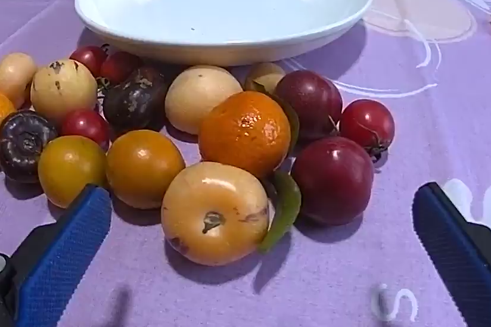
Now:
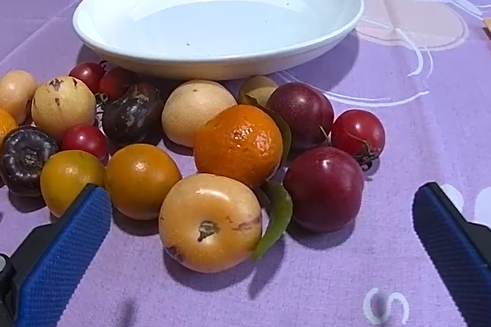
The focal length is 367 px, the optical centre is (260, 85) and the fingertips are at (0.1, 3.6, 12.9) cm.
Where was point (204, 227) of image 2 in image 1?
[210, 219]
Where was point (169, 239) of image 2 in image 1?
[172, 230]
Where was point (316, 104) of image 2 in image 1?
[325, 93]
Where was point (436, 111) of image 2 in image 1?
[444, 104]
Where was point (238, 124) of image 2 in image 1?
[246, 111]
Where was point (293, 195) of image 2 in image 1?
[301, 186]
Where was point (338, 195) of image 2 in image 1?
[348, 187]
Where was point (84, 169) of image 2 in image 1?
[84, 155]
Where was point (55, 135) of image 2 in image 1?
[54, 120]
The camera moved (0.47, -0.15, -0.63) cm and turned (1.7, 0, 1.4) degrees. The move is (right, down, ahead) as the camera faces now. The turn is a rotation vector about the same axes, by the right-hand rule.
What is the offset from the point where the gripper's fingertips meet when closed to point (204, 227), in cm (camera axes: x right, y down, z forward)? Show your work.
Same point in image 1: (210, 219)
Lens distortion: small
Without the rotation = (210, 219) rotated by (-1.7, 0, -1.4) degrees = (213, 233)
Parallax in x = 213 - 204 = 9 px, too small to triangulate
Depth by eye ≈ 14.1 cm
Right of the camera ≈ -2.3 cm
Down from the camera ≈ 5.8 cm
From the fingertips = (right, down, depth) - fingertips = (-2.3, 5.8, 14.1) - (0.1, 3.6, 12.9) = (-2.4, 2.2, 1.2) cm
Between the fingers? no
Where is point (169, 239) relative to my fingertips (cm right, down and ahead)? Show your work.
Same point in image 1: (172, 230)
Lens distortion: too large to triangulate
Depth by eye ≈ 14.1 cm
Right of the camera ≈ -3.8 cm
Down from the camera ≈ 6.5 cm
From the fingertips = (right, down, depth) - fingertips = (-3.8, 6.5, 14.1) - (0.1, 3.6, 12.9) = (-3.9, 2.9, 1.2) cm
Between the fingers? no
